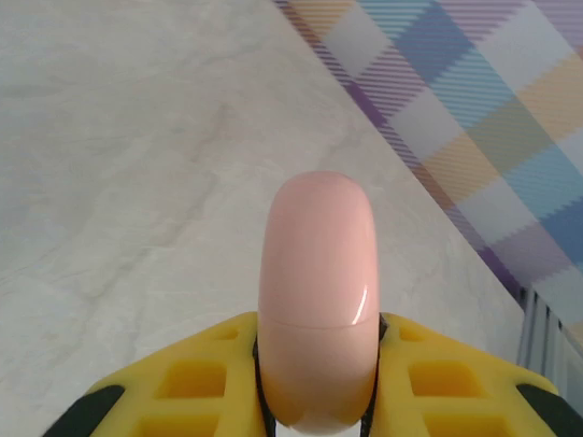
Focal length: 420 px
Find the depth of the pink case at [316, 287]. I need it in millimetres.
62mm
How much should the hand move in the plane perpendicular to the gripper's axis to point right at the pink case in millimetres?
left by 1mm; up by 31mm
